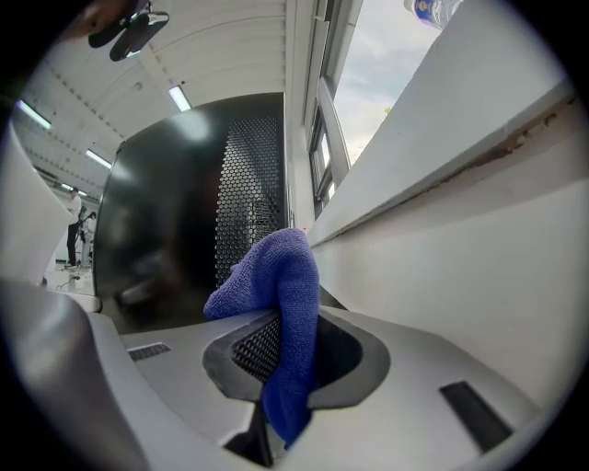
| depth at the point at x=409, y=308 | 13.9 cm |
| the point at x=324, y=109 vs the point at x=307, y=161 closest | the point at x=324, y=109 |
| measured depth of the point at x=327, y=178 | 145.9 cm |
